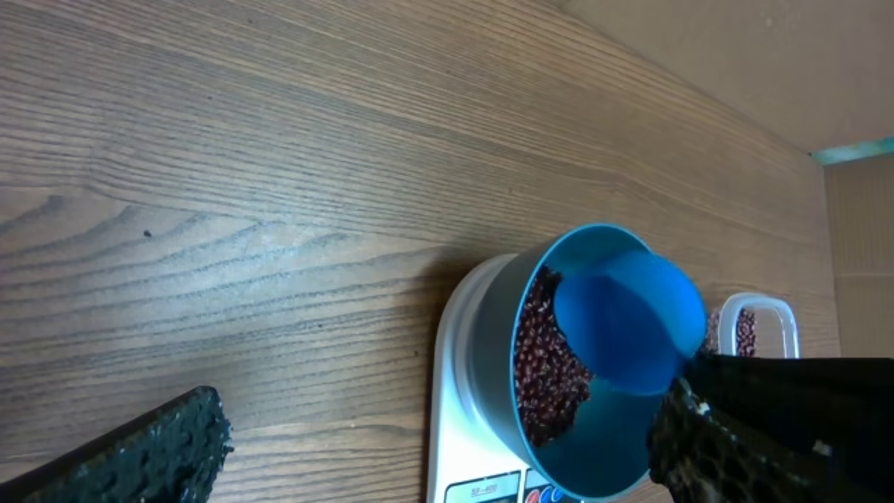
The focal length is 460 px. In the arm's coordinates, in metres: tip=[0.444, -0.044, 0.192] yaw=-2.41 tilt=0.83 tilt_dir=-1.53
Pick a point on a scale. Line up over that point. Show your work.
Scale: pixel (479, 474)
Where the gripper would land: (247, 352)
Gap right in the picture ≈ 0.153 m
Gap up in the picture ≈ -0.087 m
Picture right, in the arm's axes = (cos(yaw), sin(yaw)) = (cos(-2.41), sin(-2.41)) = (-0.744, -0.668)
Picture up, in the arm's axes = (-sin(yaw), cos(yaw)) = (0.668, -0.744)
Move = gap right * picture right + gap up * picture up = 0.153 * (-0.744, -0.668) + (-0.087) * (0.668, -0.744) = (-0.172, -0.037) m
Goal = tip + move = (0.444, -0.044) + (-0.172, -0.037) = (0.272, -0.081) m
Length of the move = sqrt((-0.172)^2 + (-0.037)^2) = 0.176 m
Lined up already (within 0.02 m)? 0.176 >= 0.02, so no
